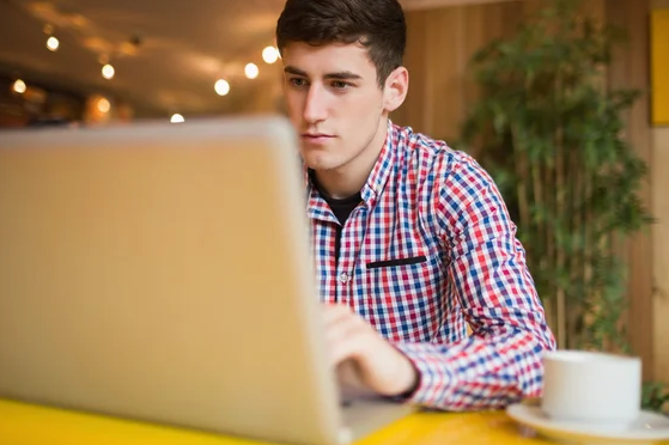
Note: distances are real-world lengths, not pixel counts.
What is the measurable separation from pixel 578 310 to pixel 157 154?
12.3 ft

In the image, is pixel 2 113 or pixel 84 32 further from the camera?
pixel 2 113

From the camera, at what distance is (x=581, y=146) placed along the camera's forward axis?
3954 millimetres

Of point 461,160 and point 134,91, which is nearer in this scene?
point 461,160

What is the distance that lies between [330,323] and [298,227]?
23 centimetres

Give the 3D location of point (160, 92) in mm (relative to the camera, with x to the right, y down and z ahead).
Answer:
(-2260, -1691, 10739)

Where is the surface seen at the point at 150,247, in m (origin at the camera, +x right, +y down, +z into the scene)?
(-0.16, 0.02, 0.71)

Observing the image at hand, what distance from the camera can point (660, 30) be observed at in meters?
4.23

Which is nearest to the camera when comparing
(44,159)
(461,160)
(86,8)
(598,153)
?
(44,159)

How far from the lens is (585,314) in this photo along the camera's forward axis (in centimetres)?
411

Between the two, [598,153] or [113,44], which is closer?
[598,153]

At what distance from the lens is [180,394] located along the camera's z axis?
30.2 inches

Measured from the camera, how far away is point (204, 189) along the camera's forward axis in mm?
659

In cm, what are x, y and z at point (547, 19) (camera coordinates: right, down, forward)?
(112, -107, 433)

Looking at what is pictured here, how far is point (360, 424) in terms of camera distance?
832mm

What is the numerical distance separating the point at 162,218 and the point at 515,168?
148 inches

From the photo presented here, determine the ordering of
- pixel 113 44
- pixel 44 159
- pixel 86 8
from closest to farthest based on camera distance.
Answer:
pixel 44 159 < pixel 86 8 < pixel 113 44

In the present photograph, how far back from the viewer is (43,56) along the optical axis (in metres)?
8.72

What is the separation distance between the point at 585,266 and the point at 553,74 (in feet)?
3.23

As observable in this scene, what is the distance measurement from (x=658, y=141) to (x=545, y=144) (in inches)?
27.1

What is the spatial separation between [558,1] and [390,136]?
8.93 feet

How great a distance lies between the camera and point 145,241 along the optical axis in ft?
2.33

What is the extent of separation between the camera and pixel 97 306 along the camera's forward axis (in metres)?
0.76
